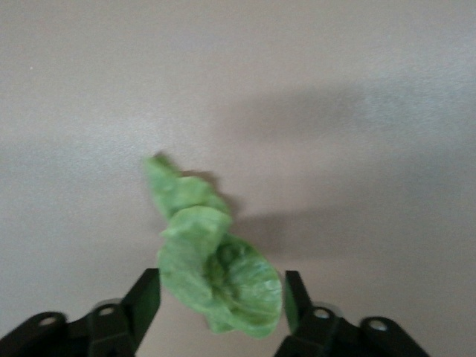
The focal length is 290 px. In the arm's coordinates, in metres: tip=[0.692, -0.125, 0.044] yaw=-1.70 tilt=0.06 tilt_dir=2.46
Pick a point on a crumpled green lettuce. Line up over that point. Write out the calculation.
Crumpled green lettuce: at (216, 276)
Going straight down, the gripper lands at: (225, 271)
Error right in the picture ≈ -0.006 m
Error up in the picture ≈ -0.001 m
Picture right, in the arm's axes = (cos(yaw), sin(yaw)) = (cos(-1.70), sin(-1.70)) = (-0.129, -0.992)
Picture up, in the arm's axes = (-sin(yaw), cos(yaw)) = (0.992, -0.129)
Move = error right × picture right + error up × picture up = -0.006 × (-0.129, -0.992) + (-0.001) × (0.992, -0.129) = (0.000, 0.006) m
New position = tip + move = (0.692, -0.125) + (0.000, 0.006) = (0.692, -0.119) m
Distance to move = √(0.000² + 0.006²) = 0.006 m
Lined up already (within 0.02 m)? 0.006 < 0.02, so yes
